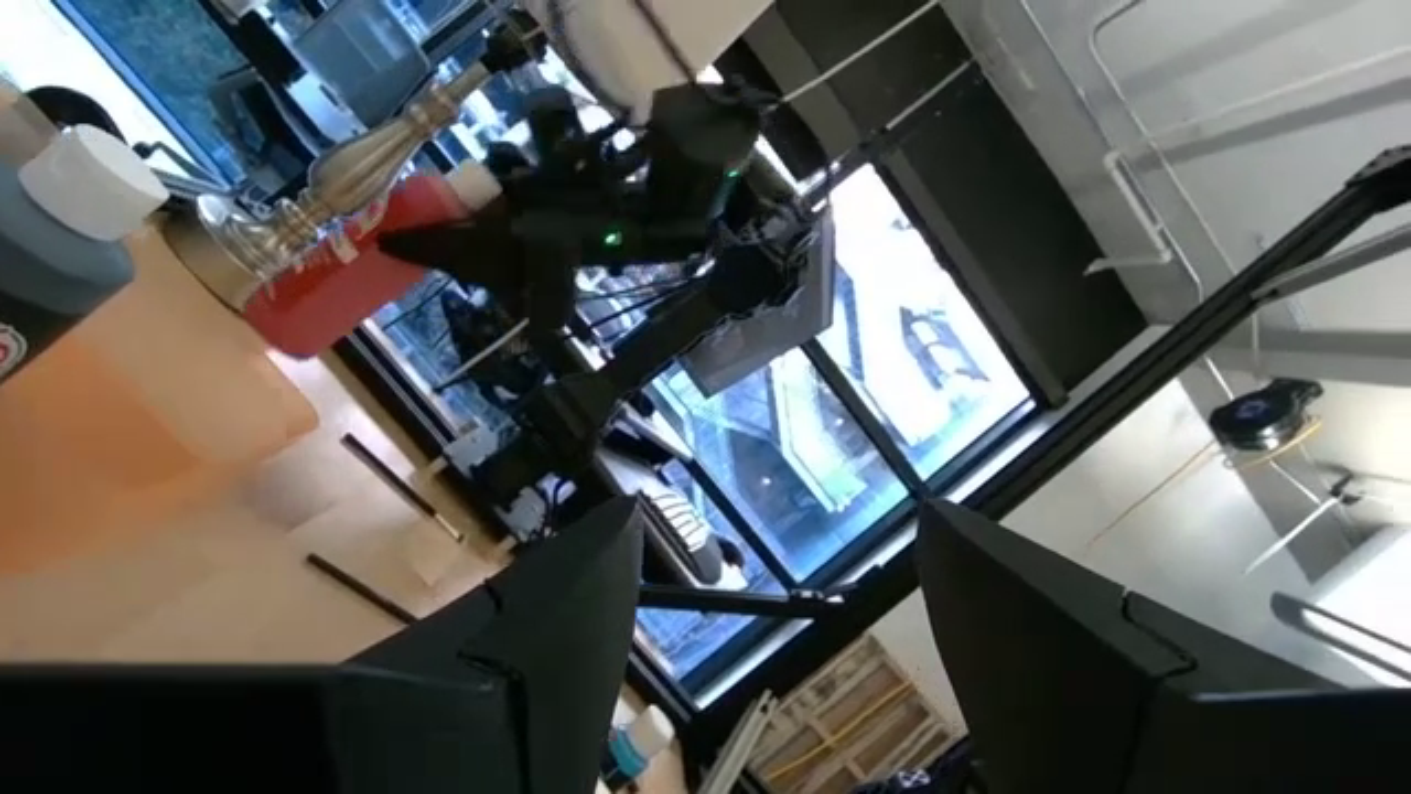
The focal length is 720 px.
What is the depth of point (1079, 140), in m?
3.30
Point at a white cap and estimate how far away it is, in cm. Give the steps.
Position in the image: (91, 179)
Opposite edges: (57, 220), (129, 148)
Apparent size = sqrt((129 - 57)^2 + (220 - 148)^2) = 102 px
Actual size ≈ 3.1 cm
Depth = focal length * actual size / apparent size = 720 * 3.1 / 102 = 21.9 cm
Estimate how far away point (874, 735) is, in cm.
358.8
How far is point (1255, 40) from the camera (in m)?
2.39
